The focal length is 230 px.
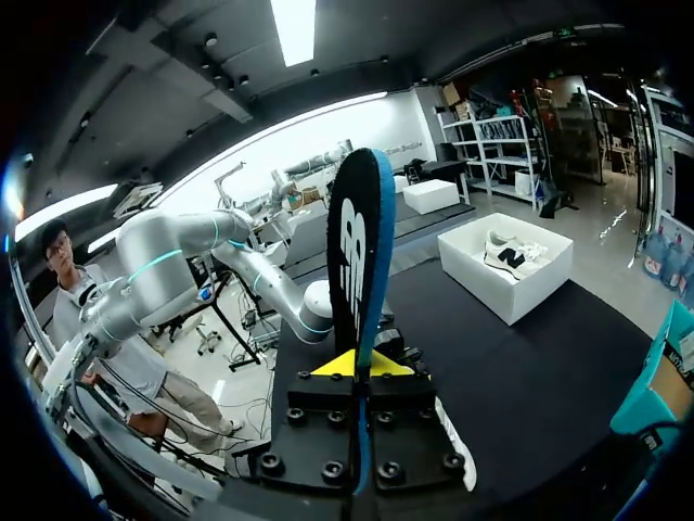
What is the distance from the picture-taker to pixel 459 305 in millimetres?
640

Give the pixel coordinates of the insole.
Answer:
(357, 249)

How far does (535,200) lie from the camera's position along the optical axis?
252.1 centimetres

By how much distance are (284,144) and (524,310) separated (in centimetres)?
473.3

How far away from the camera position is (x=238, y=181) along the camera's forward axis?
3.96 m

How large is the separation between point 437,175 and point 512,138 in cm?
138.6

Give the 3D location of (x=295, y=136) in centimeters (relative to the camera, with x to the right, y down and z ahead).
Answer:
(-136.3, -262.6, 389.1)

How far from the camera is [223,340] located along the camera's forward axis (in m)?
2.36

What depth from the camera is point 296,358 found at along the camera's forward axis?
2.205 feet

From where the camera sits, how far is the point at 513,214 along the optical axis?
2.72 m

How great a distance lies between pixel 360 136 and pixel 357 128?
0.18 meters

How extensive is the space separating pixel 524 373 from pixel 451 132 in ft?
17.14

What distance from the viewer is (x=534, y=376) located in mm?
350

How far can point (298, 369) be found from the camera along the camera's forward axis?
0.62 metres

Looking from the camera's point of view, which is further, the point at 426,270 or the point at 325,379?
the point at 426,270

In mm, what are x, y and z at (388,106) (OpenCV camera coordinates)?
(536, -3389, 3943)

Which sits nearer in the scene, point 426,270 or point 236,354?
point 426,270

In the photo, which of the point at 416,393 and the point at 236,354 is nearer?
the point at 416,393
